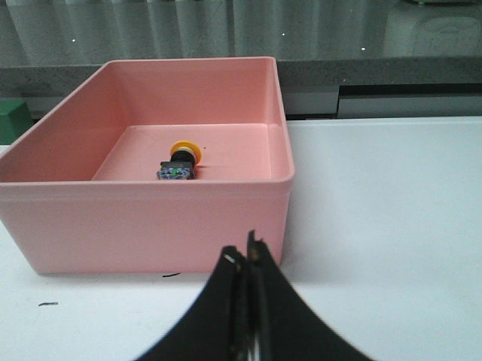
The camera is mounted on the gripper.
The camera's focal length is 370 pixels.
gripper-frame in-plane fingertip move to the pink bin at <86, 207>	Left: 0.12 m / down: 0.05 m.
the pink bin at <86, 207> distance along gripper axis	0.15 m.
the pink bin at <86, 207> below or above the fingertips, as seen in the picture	Above.
